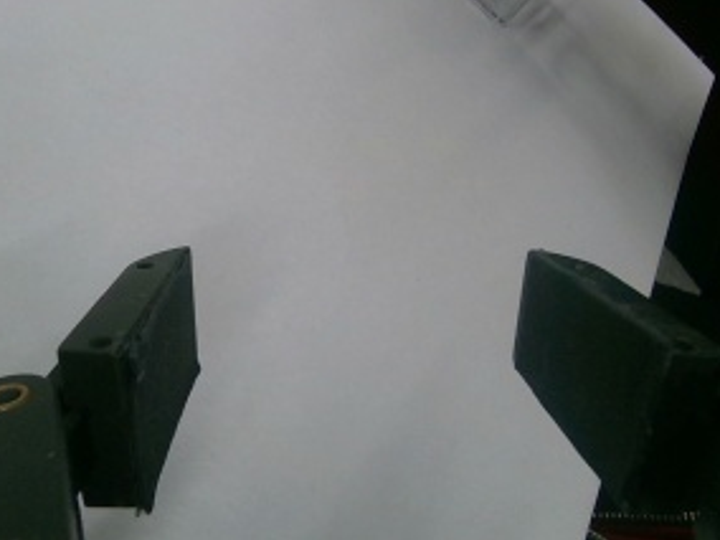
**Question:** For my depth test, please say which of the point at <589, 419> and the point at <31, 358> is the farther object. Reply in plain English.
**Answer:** Of the pair the point at <589, 419> and the point at <31, 358>, the one farther out is the point at <31, 358>.

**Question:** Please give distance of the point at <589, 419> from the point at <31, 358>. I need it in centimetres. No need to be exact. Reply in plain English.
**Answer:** Between the point at <589, 419> and the point at <31, 358>, the distance is 13 cm.

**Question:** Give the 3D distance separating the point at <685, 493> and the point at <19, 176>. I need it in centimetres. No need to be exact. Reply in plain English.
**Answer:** The point at <685, 493> and the point at <19, 176> are 17 cm apart.

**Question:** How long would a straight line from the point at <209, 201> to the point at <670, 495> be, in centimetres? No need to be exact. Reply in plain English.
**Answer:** A straight line from the point at <209, 201> to the point at <670, 495> would be 15 cm long.

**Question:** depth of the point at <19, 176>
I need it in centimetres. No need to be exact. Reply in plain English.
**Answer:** The camera is separated from the point at <19, 176> by 15 cm.

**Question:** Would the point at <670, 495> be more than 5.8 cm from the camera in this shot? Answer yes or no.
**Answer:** Yes.

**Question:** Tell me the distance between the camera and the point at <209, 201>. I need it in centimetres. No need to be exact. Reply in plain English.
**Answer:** Along the camera's viewing axis, the point at <209, 201> is 18 cm out.

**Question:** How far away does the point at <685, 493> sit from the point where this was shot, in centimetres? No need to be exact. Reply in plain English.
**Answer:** Looking through the camera, the point at <685, 493> is about 8 cm away.

